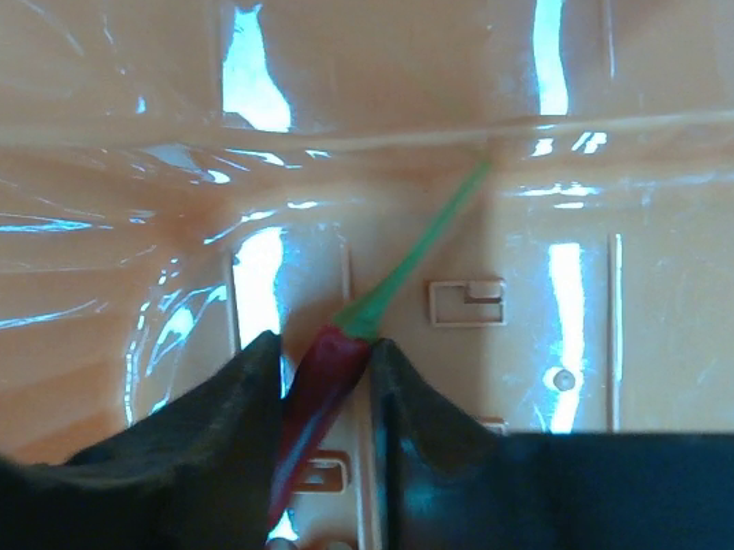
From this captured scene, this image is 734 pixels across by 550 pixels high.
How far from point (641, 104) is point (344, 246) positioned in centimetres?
7.7

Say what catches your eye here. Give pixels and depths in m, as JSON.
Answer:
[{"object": "red chilli", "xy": [319, 387], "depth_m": 0.145}]

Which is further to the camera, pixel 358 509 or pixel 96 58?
pixel 96 58

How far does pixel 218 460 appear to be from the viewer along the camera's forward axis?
7.6 cm

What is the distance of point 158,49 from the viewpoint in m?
0.166

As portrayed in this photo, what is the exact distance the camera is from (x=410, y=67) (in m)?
0.144

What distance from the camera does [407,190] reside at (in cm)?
14.6

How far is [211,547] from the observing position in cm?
7.3

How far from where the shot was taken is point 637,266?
13.7 cm

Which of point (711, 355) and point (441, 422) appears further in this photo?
point (711, 355)

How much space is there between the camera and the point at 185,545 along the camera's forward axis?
6.2 centimetres

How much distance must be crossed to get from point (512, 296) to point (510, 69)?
0.054 meters

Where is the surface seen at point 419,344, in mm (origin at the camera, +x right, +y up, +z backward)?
(13, -17, -146)

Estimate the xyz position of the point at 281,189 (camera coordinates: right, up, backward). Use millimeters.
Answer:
(-23, 22, -153)

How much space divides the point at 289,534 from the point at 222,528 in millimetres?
87

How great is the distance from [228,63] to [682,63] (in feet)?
0.365

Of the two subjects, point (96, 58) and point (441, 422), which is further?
point (96, 58)

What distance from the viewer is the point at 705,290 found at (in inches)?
5.31
